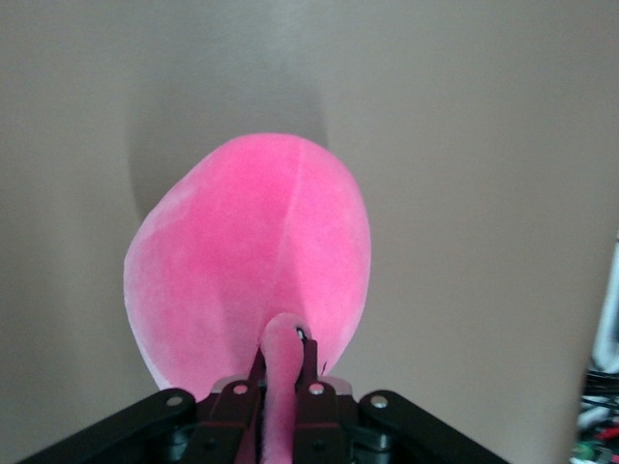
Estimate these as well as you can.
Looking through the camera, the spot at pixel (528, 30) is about 318 mm away.
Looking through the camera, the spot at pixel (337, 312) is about 181 mm away.
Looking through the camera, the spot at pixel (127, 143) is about 283 mm away.
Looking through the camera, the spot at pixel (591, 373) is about 437 mm away.
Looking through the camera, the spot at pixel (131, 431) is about 99 mm away.
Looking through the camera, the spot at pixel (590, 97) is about 344 mm away.
